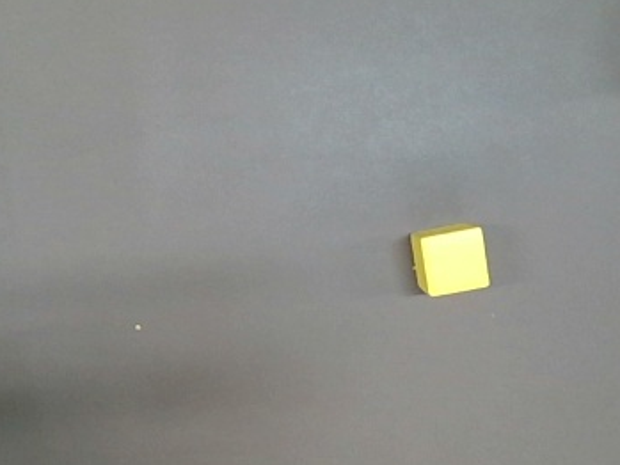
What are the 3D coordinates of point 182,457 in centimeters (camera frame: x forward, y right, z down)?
(60.8, -11.7, 20.5)

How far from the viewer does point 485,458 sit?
0.62m

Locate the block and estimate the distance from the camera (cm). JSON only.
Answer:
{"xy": [450, 258], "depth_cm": 55.4}

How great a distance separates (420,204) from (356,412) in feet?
0.63

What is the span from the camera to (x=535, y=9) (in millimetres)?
589

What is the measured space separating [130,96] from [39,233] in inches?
5.58

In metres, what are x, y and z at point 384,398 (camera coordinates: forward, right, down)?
(0.611, 0.067, 0.149)

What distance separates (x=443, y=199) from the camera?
0.60 meters

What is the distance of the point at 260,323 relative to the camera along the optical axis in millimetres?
602

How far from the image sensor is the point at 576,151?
0.60 metres

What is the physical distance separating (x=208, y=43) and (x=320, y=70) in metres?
0.10

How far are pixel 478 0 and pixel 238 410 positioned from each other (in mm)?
405

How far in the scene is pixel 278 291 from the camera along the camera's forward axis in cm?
60.0

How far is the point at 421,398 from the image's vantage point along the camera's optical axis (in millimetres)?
612

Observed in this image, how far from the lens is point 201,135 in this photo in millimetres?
588
